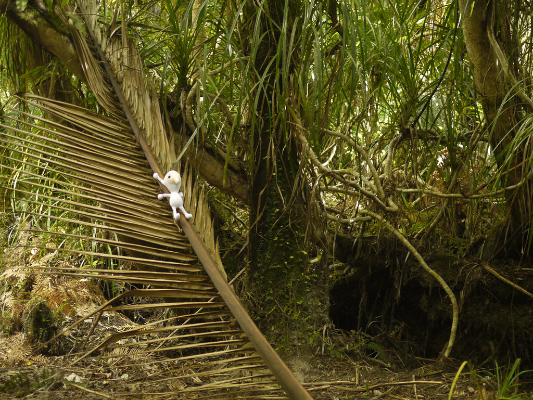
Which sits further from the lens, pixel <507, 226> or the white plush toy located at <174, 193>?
pixel <507, 226>
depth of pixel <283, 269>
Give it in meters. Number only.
3.25
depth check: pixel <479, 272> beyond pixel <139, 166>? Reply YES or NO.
YES
